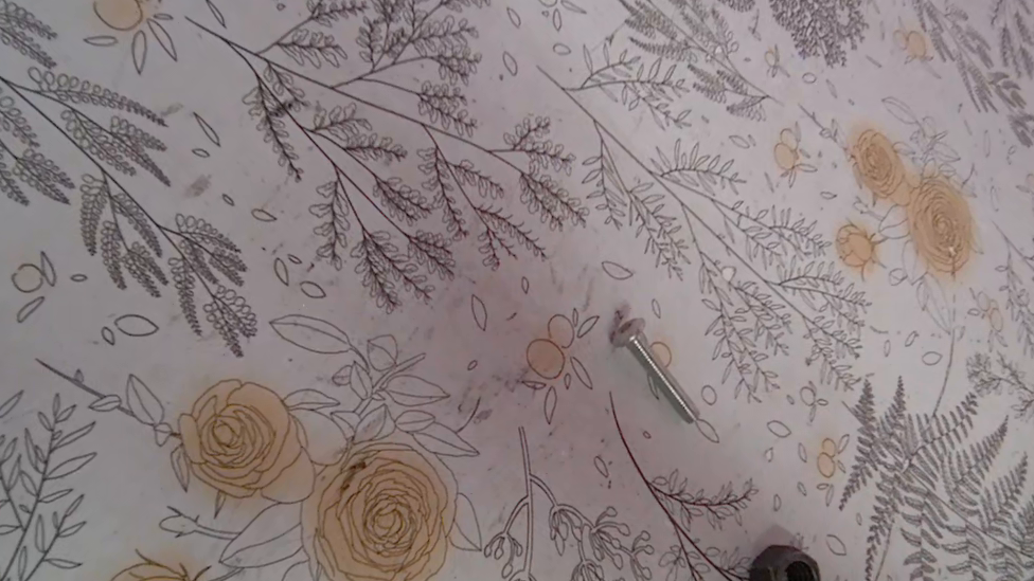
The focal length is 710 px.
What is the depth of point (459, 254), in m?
0.208
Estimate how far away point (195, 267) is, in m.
0.177
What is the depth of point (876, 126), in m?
0.296
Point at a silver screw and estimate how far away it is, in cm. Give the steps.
Location: (625, 336)
Endpoints: (617, 316), (680, 418)
Size in the image = sqrt((680 - 617)^2 + (418 - 316)^2) = 120 px
True size: about 3.8 cm
Distance = focal length * true size / size in the image = 710 * 3.8 / 120 = 22.5 cm
